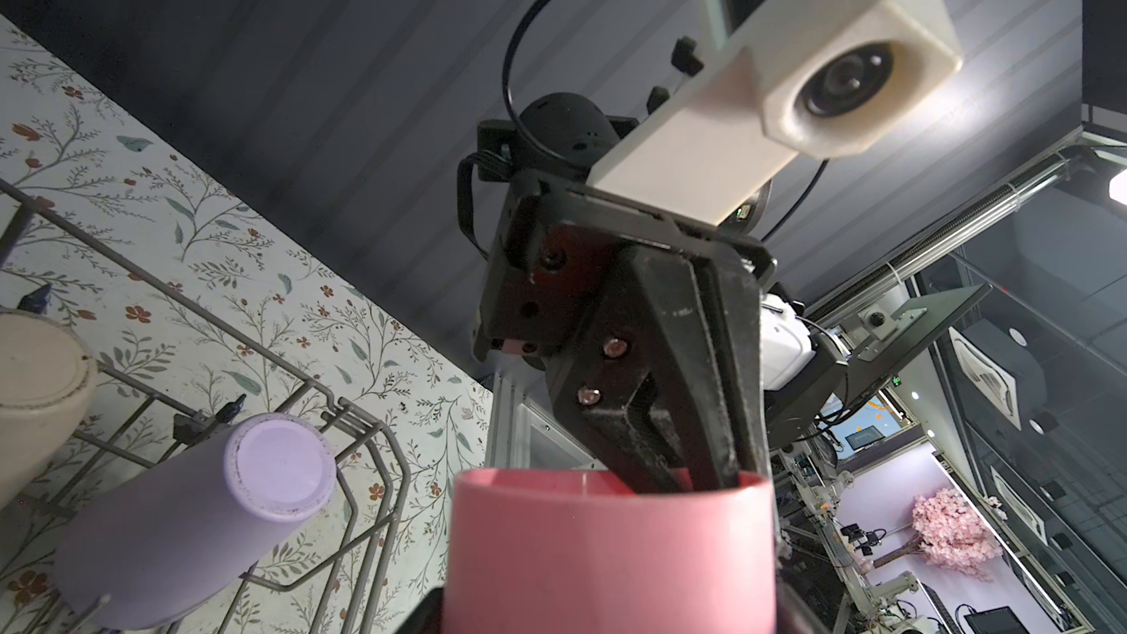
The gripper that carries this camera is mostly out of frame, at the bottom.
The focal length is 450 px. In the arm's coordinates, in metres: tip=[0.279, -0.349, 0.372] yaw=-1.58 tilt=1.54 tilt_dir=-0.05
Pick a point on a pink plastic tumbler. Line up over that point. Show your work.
Pink plastic tumbler: pixel (607, 607)
Going straight down, the gripper lands at: (602, 615)
Gap right in the image ≈ -0.020 m
Gap up in the image ≈ -0.016 m
Image right, in the arm's axes = (cos(yaw), sin(yaw)) = (cos(-1.58), sin(-1.58)) = (-0.009, -1.000)
Image up, in the arm's axes = (-sin(yaw), cos(yaw)) = (1.000, -0.009)
Move = gap right · image right + gap up · image up = -0.020 · (-0.009, -1.000) + (-0.016) · (1.000, -0.009) = (-0.016, 0.020) m
Goal = tip + move = (0.279, -0.349) + (-0.016, 0.020) = (0.263, -0.329) m
Length of the move = √((-0.016)² + 0.020²) = 0.026 m
Lined up already (within 0.02 m)? 0.026 ≥ 0.02, so no
